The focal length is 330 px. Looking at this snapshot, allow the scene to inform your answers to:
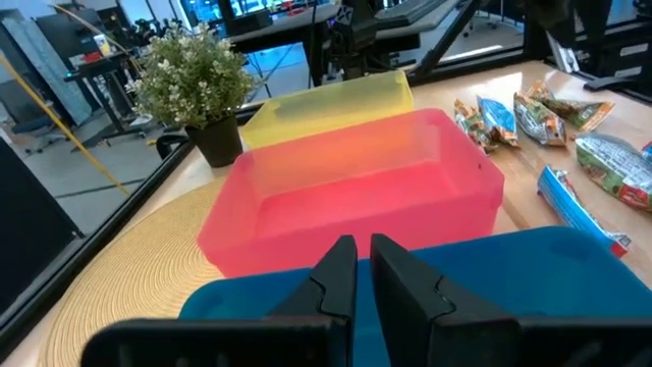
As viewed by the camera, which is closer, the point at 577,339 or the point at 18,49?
the point at 577,339

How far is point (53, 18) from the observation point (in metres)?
3.489

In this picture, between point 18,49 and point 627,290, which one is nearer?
point 627,290

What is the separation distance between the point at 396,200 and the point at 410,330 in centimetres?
32.1

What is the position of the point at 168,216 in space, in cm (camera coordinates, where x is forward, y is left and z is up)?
(48.1, 23.4, -4.3)

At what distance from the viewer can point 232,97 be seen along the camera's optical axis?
52.4 centimetres

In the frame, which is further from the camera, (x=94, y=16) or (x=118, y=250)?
(x=94, y=16)

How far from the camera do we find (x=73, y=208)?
2842mm

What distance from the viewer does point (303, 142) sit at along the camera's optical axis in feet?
1.391

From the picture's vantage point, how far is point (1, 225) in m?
1.789

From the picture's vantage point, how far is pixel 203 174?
58.9cm

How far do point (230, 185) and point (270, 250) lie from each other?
0.410 ft

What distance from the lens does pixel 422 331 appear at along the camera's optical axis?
0.063m

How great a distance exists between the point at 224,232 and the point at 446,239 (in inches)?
8.31

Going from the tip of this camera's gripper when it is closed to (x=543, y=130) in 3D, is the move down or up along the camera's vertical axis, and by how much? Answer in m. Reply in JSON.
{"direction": "up", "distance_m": 0.087}

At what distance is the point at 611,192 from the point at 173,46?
57.8 centimetres

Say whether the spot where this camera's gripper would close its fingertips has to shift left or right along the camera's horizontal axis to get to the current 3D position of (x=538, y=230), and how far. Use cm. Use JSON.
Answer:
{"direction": "right", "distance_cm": 12.5}

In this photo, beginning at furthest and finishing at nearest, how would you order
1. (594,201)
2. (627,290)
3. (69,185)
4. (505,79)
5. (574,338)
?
1. (69,185)
2. (505,79)
3. (594,201)
4. (627,290)
5. (574,338)

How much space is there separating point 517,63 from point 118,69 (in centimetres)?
404.9

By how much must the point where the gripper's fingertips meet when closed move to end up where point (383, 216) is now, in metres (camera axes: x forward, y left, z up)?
(0.154, -0.034, -0.005)

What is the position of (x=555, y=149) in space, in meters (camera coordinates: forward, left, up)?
(0.396, -0.275, 0.046)

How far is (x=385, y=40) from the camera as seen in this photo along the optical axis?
1023mm

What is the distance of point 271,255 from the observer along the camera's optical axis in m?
0.284

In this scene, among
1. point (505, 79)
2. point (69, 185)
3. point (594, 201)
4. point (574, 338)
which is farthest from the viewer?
point (69, 185)

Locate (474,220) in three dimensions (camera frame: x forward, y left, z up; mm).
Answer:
(271, -120, -28)

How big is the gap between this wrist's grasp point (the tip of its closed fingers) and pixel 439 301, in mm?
47

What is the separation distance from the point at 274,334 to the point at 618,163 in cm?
39.5
